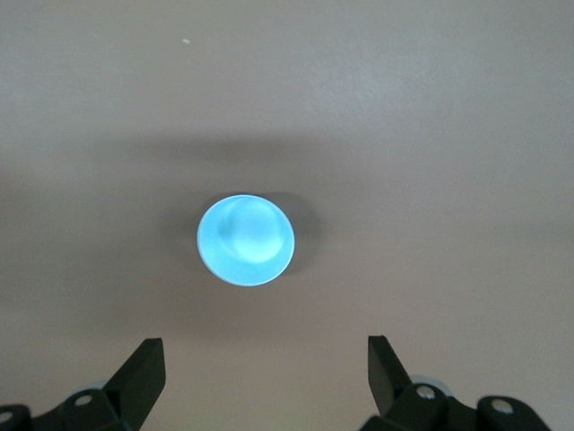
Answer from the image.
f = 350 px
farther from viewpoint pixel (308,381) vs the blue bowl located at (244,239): pixel (308,381)
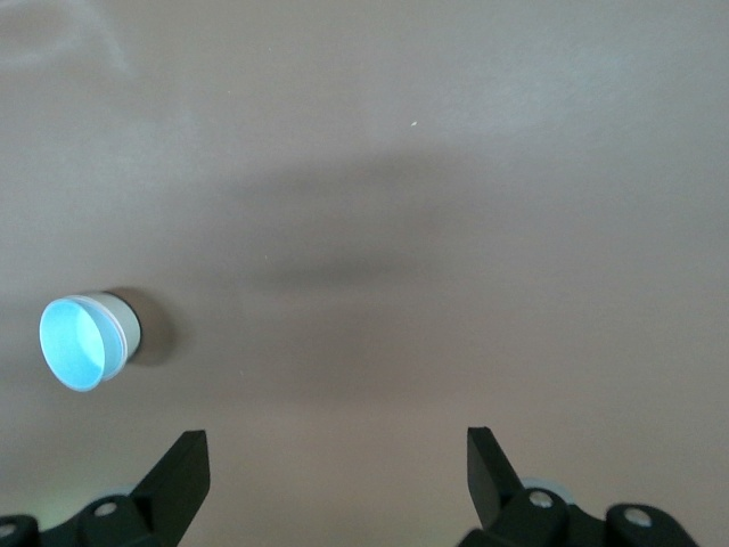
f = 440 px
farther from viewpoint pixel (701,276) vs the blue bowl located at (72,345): the blue bowl located at (72,345)
